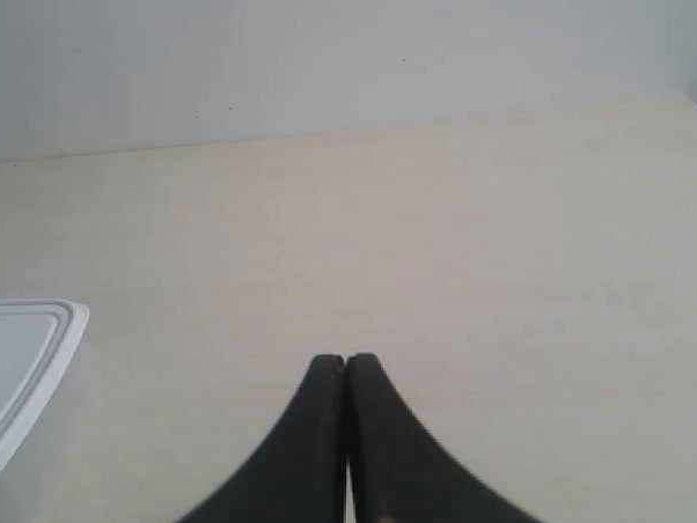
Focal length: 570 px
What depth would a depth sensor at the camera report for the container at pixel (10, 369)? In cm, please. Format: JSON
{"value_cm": 31.7}

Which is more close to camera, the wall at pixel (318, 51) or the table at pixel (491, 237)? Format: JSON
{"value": "table"}

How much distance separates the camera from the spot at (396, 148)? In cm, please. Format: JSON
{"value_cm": 65.2}

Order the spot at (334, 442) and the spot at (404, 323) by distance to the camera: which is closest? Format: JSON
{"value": "spot at (334, 442)"}

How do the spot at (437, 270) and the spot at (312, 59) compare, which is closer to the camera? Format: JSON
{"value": "spot at (437, 270)"}

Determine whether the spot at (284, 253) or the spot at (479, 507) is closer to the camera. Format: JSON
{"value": "spot at (479, 507)"}

